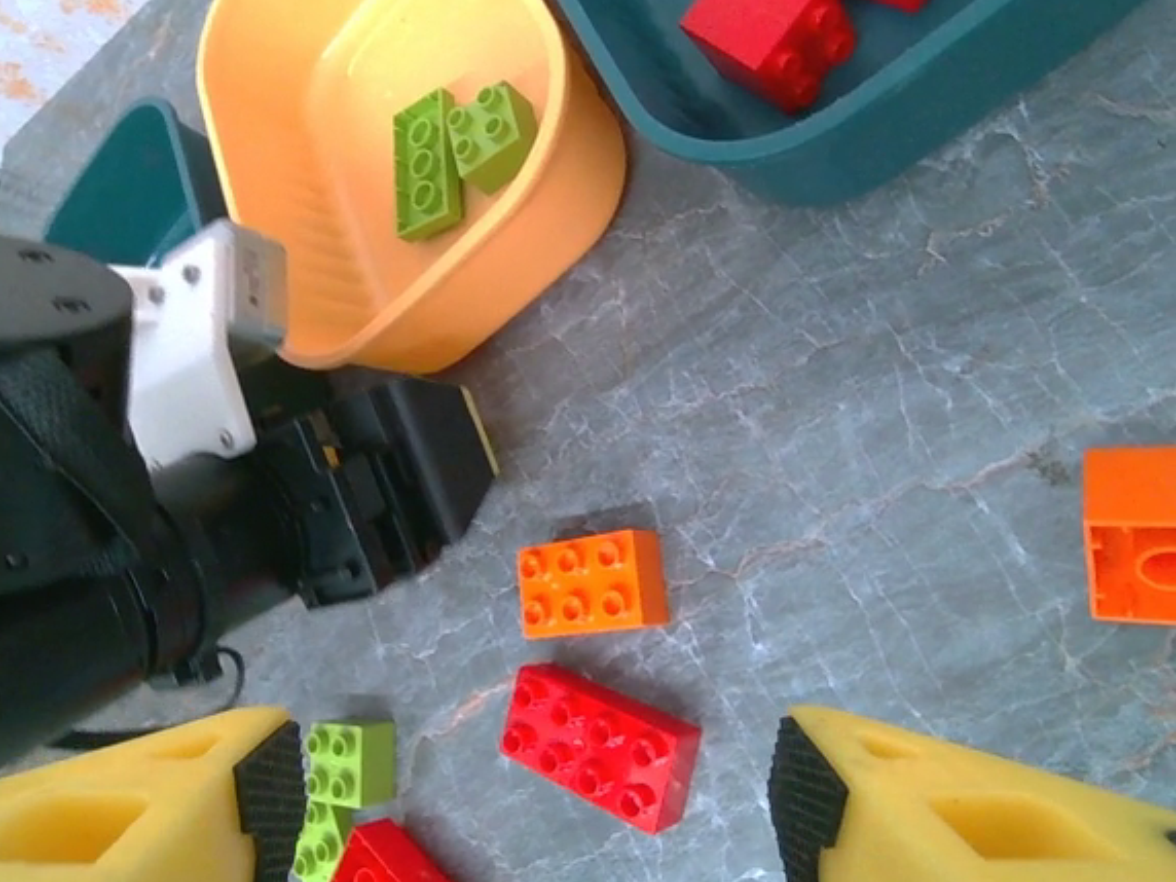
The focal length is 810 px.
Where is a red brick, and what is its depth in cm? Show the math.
Position in the image: (601, 743)
Endpoints: (510, 708), (687, 786)
Size in the image = sqrt((687 - 510)^2 + (786 - 708)^2) = 193 px
True size: about 6.5 cm
Distance = focal length * true size / size in the image = 810 * 6.5 / 193 = 27.3 cm
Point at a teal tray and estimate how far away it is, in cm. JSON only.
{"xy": [977, 58], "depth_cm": 19.8}
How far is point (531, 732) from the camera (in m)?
0.276
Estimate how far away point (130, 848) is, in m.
0.061
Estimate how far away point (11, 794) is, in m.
0.069
